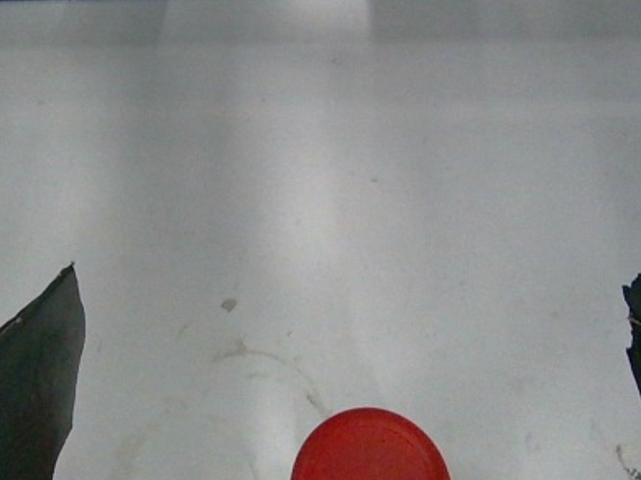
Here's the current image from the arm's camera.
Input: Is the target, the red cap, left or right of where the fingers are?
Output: Right
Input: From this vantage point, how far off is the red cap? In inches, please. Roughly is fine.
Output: Approximately 6 inches
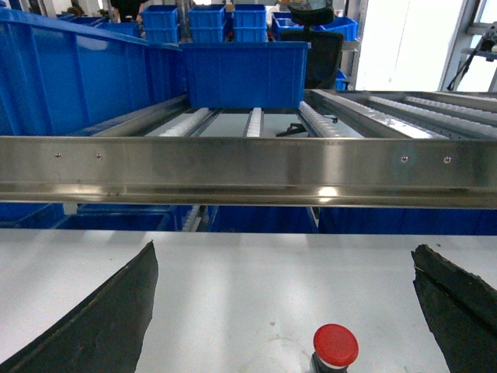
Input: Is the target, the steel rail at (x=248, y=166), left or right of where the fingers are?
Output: Left
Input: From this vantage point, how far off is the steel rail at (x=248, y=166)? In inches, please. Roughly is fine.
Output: Approximately 16 inches
